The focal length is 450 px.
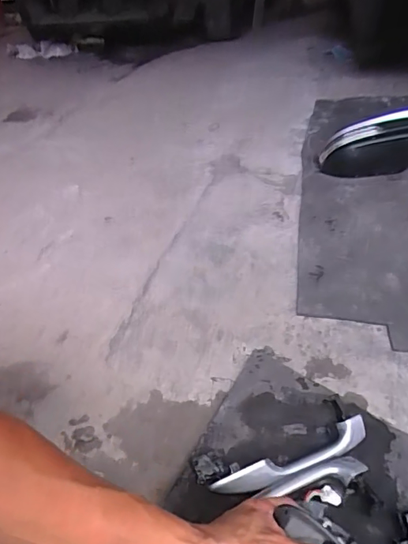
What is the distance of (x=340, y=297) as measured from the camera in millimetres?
822

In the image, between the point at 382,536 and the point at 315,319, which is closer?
the point at 382,536

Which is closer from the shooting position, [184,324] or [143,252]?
[184,324]

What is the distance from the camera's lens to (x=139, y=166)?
5.126 ft

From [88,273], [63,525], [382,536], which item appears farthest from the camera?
[88,273]

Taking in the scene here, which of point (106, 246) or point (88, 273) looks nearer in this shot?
point (88, 273)

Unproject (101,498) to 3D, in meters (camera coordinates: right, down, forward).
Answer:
(-0.079, 0.172, 0.330)

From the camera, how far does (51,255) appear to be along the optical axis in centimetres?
104.3

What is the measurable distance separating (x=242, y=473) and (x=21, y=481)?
28.8 centimetres

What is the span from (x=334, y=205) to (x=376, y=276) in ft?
0.884

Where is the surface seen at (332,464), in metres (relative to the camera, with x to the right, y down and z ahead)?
(0.148, 0.225, 0.532)

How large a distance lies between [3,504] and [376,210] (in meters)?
0.975

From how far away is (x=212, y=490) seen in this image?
52.5 cm

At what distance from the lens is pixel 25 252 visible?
1.027 meters

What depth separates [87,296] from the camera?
2.949 ft

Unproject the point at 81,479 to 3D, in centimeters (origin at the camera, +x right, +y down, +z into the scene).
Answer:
(-9.5, 15.9, 33.2)

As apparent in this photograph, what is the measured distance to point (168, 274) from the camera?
0.919 m

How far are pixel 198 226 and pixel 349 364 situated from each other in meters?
0.503

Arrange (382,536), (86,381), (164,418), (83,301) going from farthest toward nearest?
(83,301), (86,381), (164,418), (382,536)

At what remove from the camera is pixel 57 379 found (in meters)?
0.705

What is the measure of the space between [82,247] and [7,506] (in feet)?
2.735

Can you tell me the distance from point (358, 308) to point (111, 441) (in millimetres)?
469

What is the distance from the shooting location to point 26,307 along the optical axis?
88.5cm
